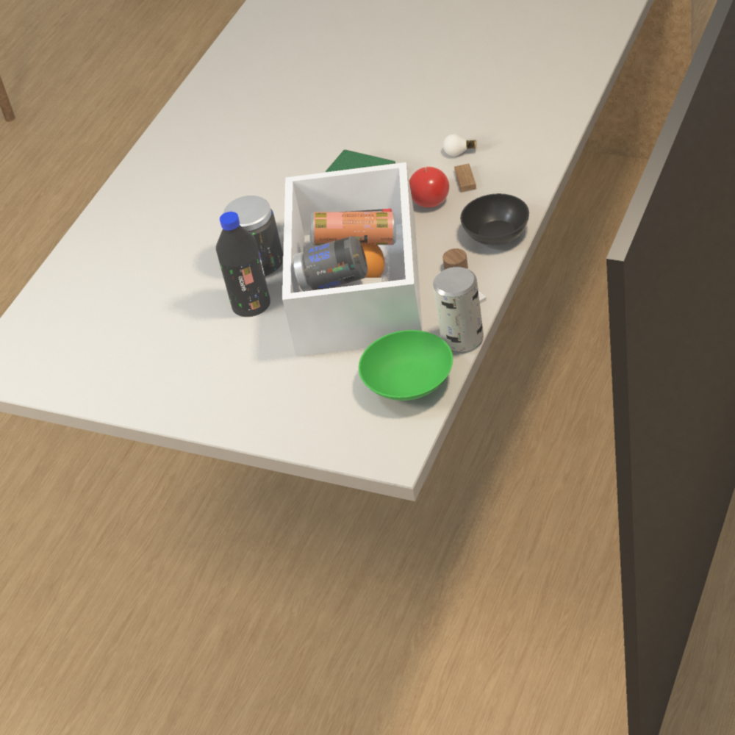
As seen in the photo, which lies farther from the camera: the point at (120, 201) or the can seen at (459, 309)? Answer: The point at (120, 201)
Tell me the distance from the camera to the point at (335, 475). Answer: Around 2.29 metres
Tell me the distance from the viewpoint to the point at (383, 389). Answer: Around 2.38 metres
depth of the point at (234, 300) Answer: Around 2.53 metres
